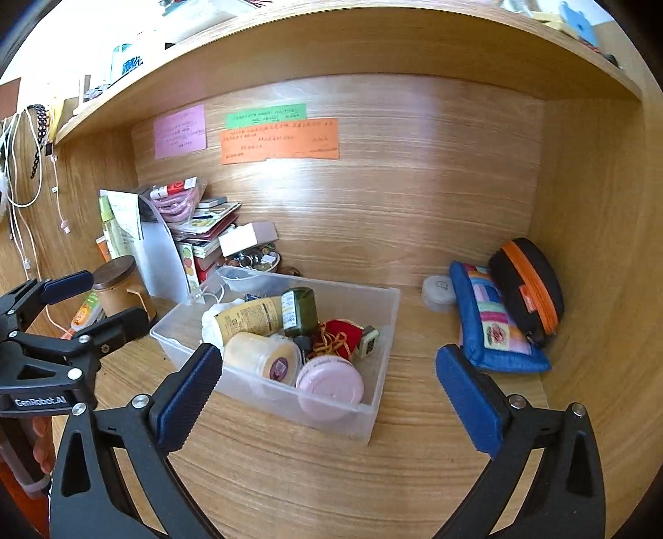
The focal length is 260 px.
What's the depth to the spot at pixel (x=503, y=297)?

27.5 centimetres.

How far away from the viewer does the spot at pixel (x=136, y=163) sit?

42.1 centimetres.

If I drew a straight line from the spot at pixel (x=373, y=310) to the spot at pixel (x=503, y=297), how long would it be?

17.7 centimetres.

distance from camera to the spot at pixel (x=509, y=331)?

24.0 centimetres.

The spot at pixel (x=305, y=324) — depth?

28.1 centimetres.

How far does the camera sit from the spot at pixel (x=373, y=310)?

31.6 centimetres.

